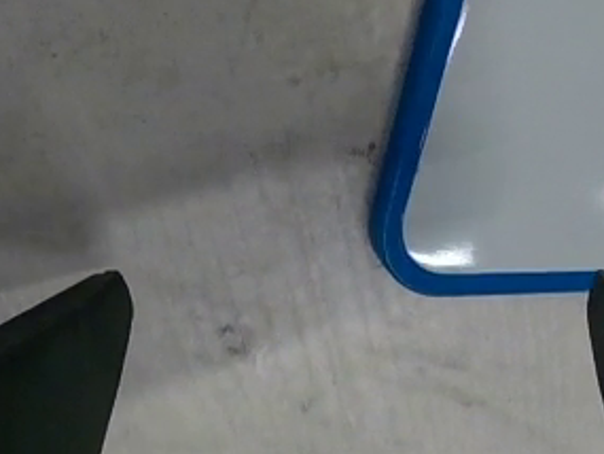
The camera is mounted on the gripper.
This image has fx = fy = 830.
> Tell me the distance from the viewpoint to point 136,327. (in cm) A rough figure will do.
17 centimeters
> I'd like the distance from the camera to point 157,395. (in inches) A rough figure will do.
7 inches
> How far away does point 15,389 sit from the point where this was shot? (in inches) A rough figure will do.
4 inches
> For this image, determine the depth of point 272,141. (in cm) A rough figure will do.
16 centimeters
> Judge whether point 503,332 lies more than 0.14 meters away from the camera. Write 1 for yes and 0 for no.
1
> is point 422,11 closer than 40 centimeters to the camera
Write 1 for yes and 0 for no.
1
